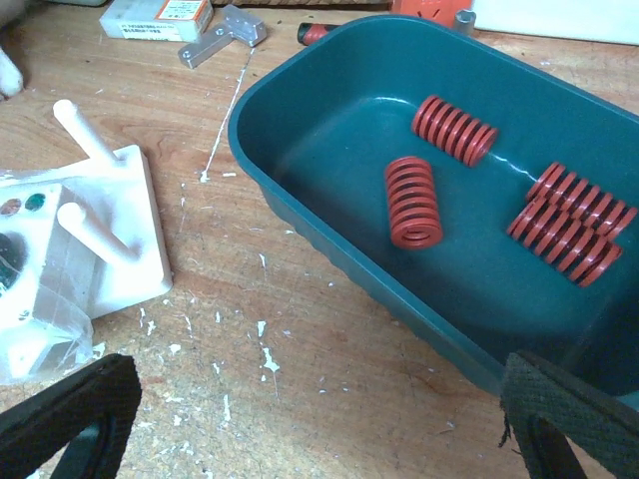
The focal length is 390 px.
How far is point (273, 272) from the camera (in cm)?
24.5
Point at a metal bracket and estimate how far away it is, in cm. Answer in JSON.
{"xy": [241, 25], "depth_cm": 35.0}
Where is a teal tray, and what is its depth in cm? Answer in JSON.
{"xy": [318, 129], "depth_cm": 28.9}
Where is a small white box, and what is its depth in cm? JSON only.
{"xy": [167, 20], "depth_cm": 35.8}
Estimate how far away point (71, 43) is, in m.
0.380
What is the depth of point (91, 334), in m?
0.212
